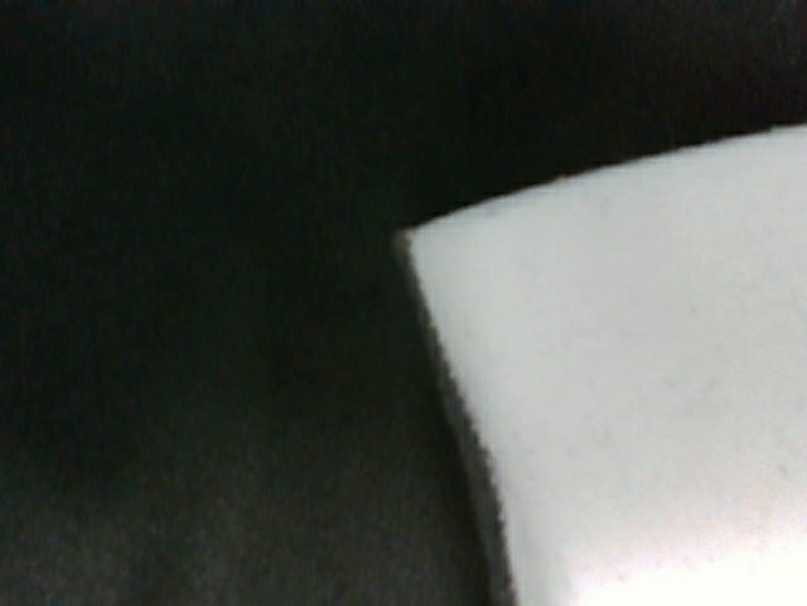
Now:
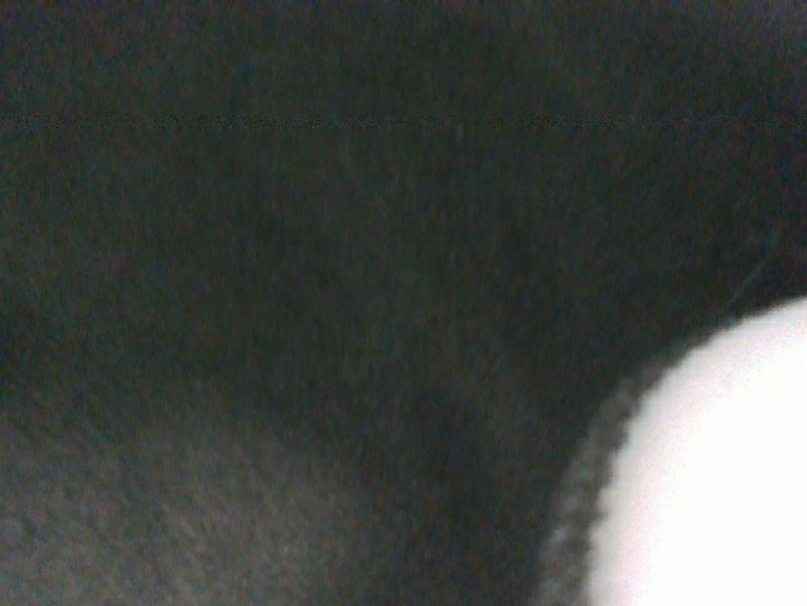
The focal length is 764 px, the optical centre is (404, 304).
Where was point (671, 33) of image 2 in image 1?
out of view
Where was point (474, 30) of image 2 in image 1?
out of view
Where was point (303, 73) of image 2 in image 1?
out of view
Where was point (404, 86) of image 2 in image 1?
out of view
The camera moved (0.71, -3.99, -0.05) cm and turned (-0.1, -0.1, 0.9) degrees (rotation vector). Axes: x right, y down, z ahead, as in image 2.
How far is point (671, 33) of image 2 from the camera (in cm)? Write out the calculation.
Match in image 1: out of view, so can't triangulate
Depth by eye ≈ 10.1 cm
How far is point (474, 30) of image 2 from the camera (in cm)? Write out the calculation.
Match in image 1: out of view, so can't triangulate
Depth by eye ≈ 10.2 cm
